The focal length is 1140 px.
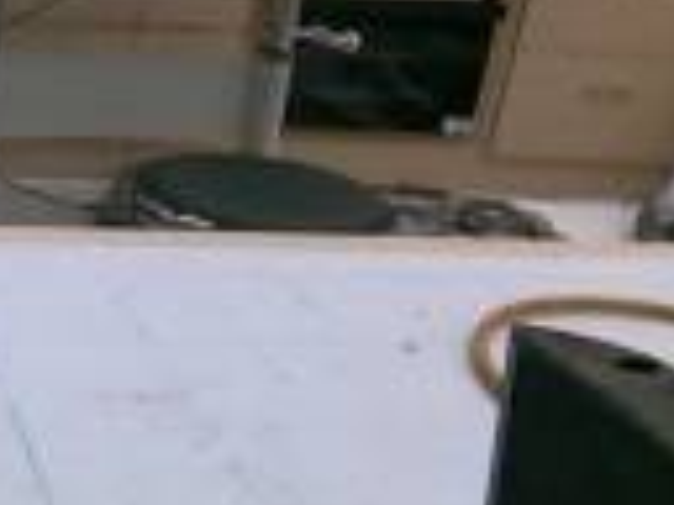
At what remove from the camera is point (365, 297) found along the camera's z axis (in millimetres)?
439

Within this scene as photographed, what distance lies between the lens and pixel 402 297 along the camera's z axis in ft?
1.46

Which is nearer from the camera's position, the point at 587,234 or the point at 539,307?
the point at 539,307

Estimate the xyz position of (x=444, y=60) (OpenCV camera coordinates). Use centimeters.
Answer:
(25.0, -48.4, 312.3)

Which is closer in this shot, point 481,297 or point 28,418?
point 28,418

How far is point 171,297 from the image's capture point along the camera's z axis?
1.339 feet

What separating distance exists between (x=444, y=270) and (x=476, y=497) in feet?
0.59

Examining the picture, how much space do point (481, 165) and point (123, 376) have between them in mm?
2880

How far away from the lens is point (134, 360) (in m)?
0.35

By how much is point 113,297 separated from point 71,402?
0.09 m

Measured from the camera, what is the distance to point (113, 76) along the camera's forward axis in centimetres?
202.0

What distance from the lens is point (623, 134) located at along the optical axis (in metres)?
3.28

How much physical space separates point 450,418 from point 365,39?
2.73 m

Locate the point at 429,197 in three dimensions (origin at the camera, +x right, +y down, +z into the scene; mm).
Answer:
(215, -137, 3114)

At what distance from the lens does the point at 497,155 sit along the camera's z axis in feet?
10.43

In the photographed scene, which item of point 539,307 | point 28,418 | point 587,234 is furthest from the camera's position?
point 587,234

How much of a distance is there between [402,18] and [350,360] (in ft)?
8.94

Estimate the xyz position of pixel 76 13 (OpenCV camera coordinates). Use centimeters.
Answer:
(-55.8, -52.0, 245.0)

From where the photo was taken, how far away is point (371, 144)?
306.6cm

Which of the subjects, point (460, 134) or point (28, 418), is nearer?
point (28, 418)

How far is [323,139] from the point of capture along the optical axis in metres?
3.03

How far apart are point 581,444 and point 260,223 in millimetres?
1144

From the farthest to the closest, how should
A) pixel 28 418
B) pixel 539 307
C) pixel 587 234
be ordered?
1. pixel 587 234
2. pixel 539 307
3. pixel 28 418
